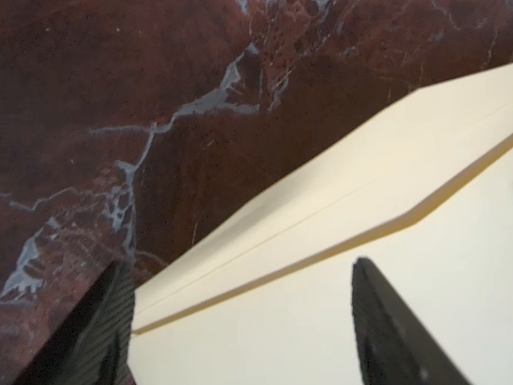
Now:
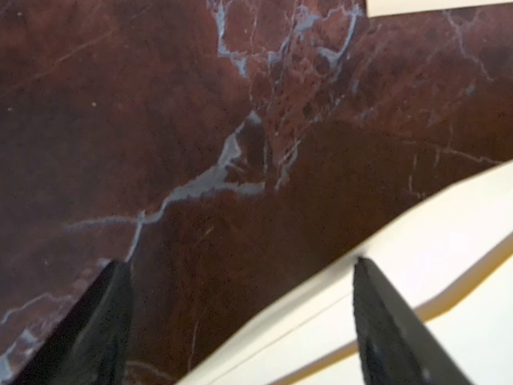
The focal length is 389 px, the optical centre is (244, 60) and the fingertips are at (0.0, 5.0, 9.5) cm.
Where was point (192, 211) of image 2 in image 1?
[197, 125]
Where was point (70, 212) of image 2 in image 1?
[94, 119]
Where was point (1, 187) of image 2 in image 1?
[37, 95]
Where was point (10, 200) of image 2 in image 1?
[44, 106]
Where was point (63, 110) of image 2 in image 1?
[92, 33]
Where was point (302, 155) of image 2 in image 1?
[292, 84]
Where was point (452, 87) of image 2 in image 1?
[423, 33]
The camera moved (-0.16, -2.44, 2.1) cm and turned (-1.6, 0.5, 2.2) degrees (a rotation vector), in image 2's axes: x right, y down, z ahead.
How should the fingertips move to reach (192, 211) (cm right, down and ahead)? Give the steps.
Same point in image 1: (197, 125)
Lens distortion: small
Without the rotation = (197, 125) rotated by (1.6, -0.5, -2.2) degrees = (196, 116)
Shift in y = 116 - 211 = -95 px
Pixels from centre = 116 - 60 = 56 px
Depth = (focal length * move down - pixels from centre * move ahead) / shift = (389 * (-2.44) - 56 * 2.1) / (-95) = (-949.16 - 117.6) / (-95) = -1066.76 / (-95) = 11.2 cm
Right of the camera: about -1.5 cm
Down from the camera: about 4.1 cm
Offset = (right, down, depth) - fingertips = (-1.5, 4.1, 11.2) - (0.0, 5.0, 9.5) = (-1.5, -0.9, 1.7) cm
Would closing now pinch that exact spot? no
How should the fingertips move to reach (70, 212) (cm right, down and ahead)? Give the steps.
Same point in image 1: (94, 119)
Lens distortion: small
Without the rotation = (94, 119) rotated by (1.6, -0.5, -2.2) degrees = (93, 114)
Shift in y = 114 - 212 = -98 px
Pixels from centre = 114 - 60 = 54 px
Depth = (focal length * move down - pixels from centre * move ahead) / shift = (389 * (-2.44) - 54 * 2.1) / (-98) = (-949.16 - 113.4) / (-98) = -1062.56 / (-98) = 10.8 cm
Right of the camera: about -4.9 cm
Down from the camera: about 4.0 cm
Offset = (right, down, depth) - fingertips = (-4.9, 4.0, 10.8) - (0.0, 5.0, 9.5) = (-4.9, -1.0, 1.3) cm
Would closing now pinch that exact spot? no
